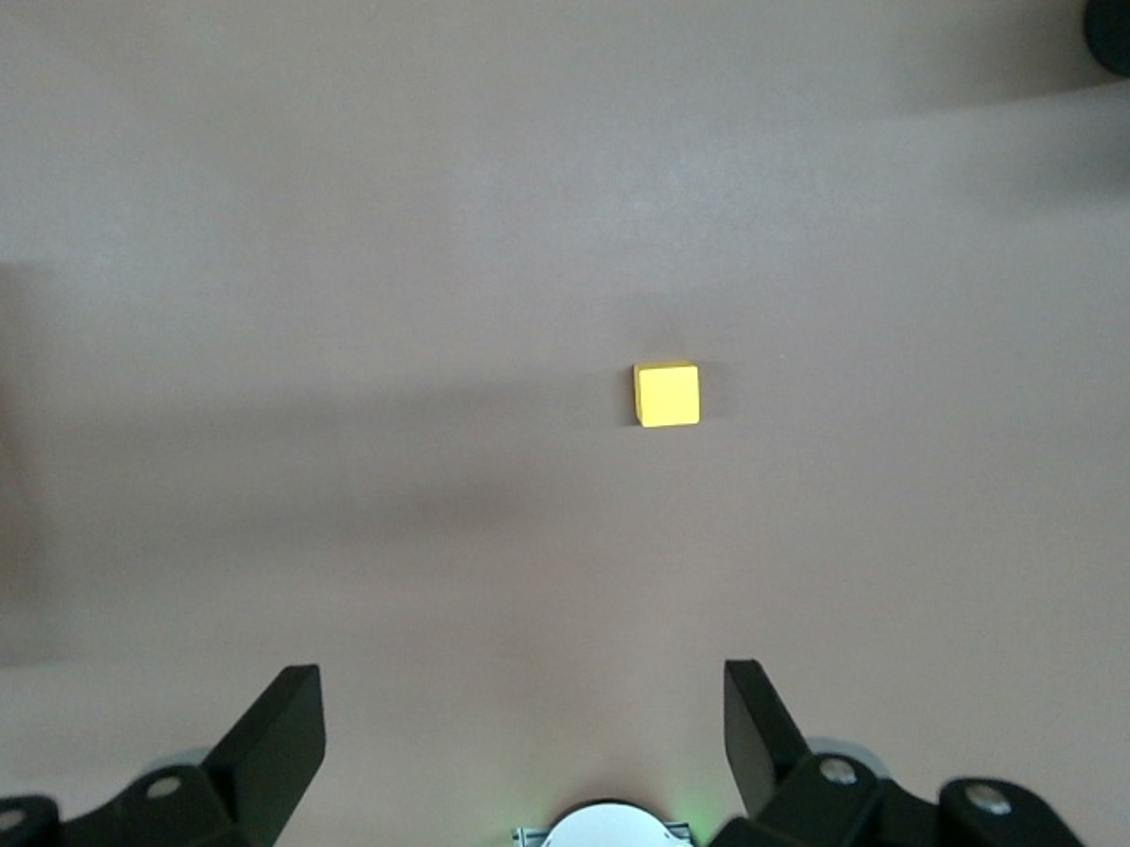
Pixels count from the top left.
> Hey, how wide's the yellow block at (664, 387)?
About 52 mm
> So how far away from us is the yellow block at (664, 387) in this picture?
About 579 mm
